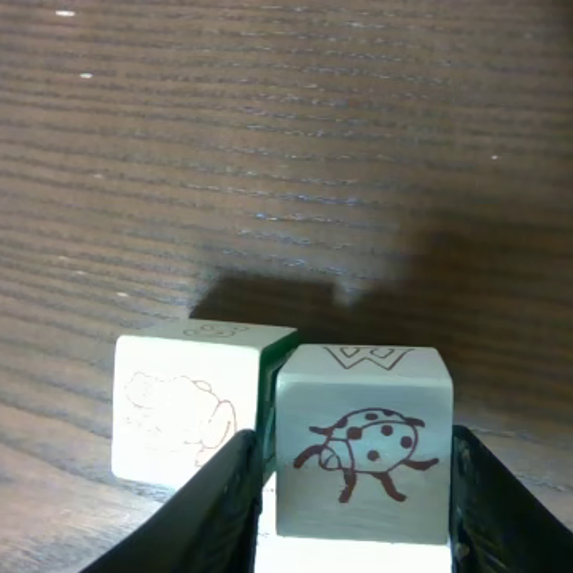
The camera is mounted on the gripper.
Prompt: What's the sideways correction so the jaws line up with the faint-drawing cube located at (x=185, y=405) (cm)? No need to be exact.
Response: left by 3

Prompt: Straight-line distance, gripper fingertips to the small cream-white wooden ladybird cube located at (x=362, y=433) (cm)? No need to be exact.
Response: 1

